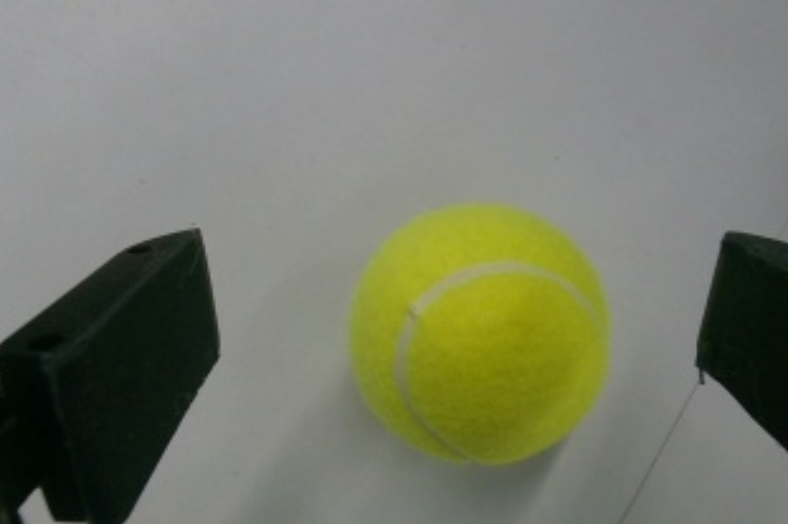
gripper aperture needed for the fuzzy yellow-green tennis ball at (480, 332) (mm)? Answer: 60
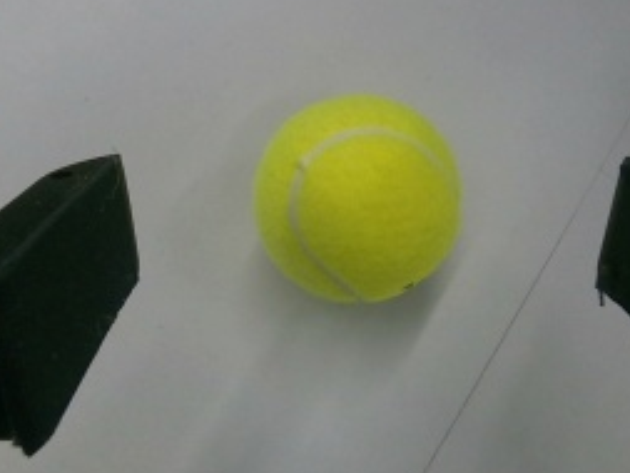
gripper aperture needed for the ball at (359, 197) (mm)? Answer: 61
